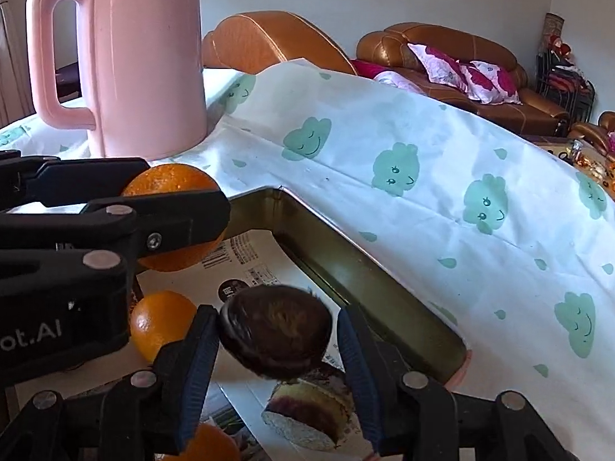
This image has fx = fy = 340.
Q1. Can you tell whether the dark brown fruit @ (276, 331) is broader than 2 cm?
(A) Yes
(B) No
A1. (A)

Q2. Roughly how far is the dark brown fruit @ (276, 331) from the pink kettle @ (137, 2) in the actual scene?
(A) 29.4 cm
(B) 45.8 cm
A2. (A)

